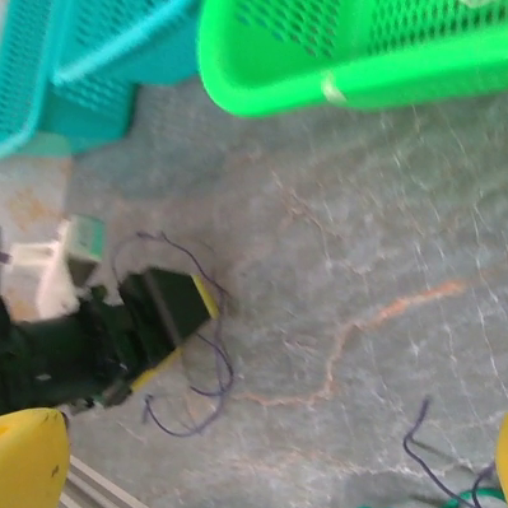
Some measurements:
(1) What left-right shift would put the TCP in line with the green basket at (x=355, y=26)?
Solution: 0.049 m right
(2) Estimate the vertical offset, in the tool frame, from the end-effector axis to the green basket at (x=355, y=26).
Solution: 0.060 m up
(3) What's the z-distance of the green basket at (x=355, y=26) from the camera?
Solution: 0.322 m
